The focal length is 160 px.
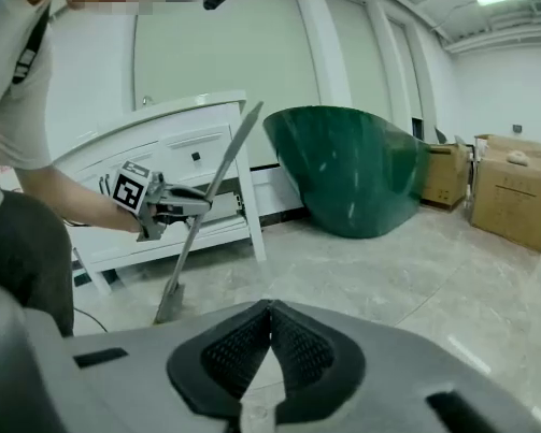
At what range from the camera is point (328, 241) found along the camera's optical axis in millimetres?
907

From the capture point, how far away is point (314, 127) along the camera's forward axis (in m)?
0.579

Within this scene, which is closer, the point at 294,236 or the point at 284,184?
the point at 294,236

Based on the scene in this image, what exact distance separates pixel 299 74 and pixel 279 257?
4.977ft

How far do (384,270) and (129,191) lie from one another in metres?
0.864

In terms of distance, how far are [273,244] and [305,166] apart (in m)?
0.497

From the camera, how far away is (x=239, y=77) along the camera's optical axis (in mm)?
1059

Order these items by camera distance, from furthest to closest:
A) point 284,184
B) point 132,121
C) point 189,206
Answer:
point 284,184
point 132,121
point 189,206

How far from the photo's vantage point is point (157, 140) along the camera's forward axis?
546mm

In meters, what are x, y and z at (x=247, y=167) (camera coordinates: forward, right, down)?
(0.677, -0.096, -0.212)

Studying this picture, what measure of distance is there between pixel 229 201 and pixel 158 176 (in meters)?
0.435

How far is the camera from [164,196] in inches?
11.28

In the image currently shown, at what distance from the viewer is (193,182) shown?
0.623m

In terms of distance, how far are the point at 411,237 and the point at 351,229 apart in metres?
0.379

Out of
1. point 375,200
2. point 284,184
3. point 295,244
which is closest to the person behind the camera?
point 375,200

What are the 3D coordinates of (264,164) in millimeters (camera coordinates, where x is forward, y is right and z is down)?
(1299, -53, -423)

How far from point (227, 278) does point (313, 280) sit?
394 millimetres

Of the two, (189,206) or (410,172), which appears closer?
(189,206)

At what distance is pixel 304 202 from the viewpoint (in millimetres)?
928

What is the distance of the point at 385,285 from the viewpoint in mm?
516

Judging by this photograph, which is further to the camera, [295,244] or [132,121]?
[295,244]

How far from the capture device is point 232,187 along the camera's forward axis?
2.413 ft

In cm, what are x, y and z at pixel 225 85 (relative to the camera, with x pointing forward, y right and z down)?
(104.9, -34.8, -102.1)
